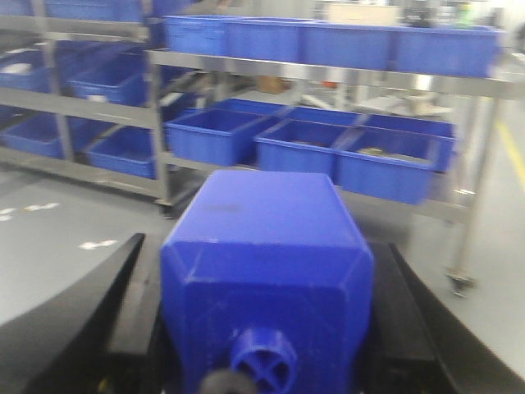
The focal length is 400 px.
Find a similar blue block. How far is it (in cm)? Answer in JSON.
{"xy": [267, 279], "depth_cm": 7.7}
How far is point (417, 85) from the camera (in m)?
1.46
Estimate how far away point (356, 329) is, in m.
0.08
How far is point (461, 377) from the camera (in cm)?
6.4
